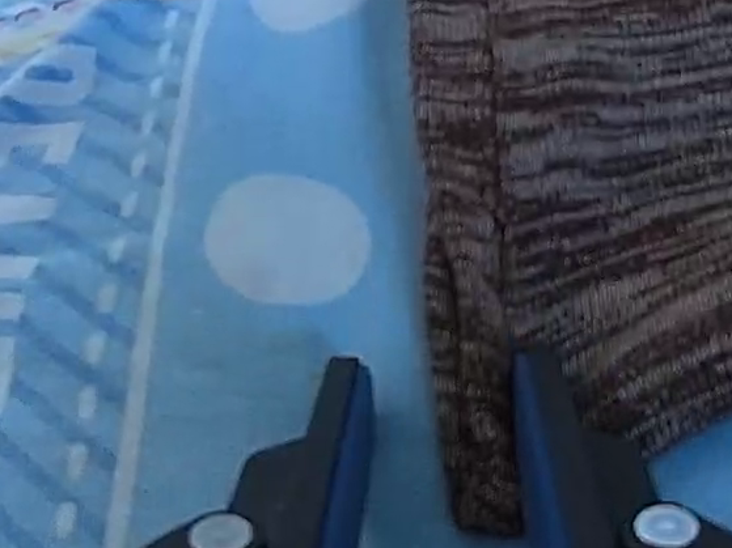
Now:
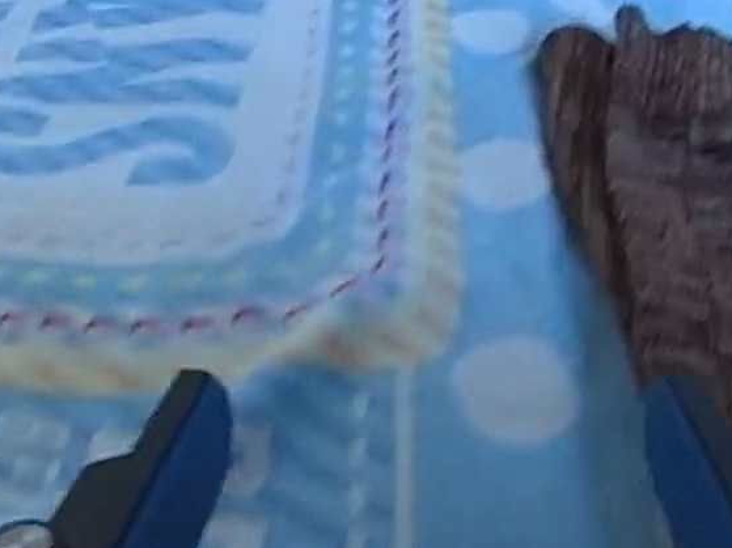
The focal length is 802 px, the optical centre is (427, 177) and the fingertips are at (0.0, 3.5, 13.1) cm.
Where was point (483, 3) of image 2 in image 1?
out of view
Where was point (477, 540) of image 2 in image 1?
[246, 104]
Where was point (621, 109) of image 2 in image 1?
out of view
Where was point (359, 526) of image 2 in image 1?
[153, 107]
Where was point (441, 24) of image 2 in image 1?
out of view
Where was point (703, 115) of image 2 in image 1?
out of view
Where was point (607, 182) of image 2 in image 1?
out of view
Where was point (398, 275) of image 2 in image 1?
out of view
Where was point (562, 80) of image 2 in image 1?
out of view
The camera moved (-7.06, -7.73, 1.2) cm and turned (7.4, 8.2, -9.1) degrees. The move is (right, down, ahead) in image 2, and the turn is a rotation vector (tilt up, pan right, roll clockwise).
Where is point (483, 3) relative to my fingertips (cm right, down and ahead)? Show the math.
Match in image 1: out of view, so can't triangulate
Depth ~ 29.8 cm
Right of the camera = (x - centre x) * depth / focal length = (483 - 427) * 29.8 / 802 = 2.1 cm
Down from the camera = (y - centre y) * depth / focal length = (3 - 177) * 29.8 / 802 = -6.5 cm
Offset = (right, down, depth) - fingertips = (2.1, -6.5, 29.8) - (0.0, 3.5, 13.1) = (2.1, -10.0, 16.7) cm
If I closed now, would that point be between the fingertips? no
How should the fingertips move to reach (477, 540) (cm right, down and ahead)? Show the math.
Match in image 1: (246, 104)
Lens distortion: too large to triangulate
Depth ~ 15.0 cm
Right of the camera ~ 1.0 cm
Down from the camera ~ 7.4 cm
Offset = (right, down, depth) - fingertips = (1.0, 7.4, 15.0) - (0.0, 3.5, 13.1) = (1.0, 3.9, 1.9) cm
If I closed now, would that point be between the fingertips? no
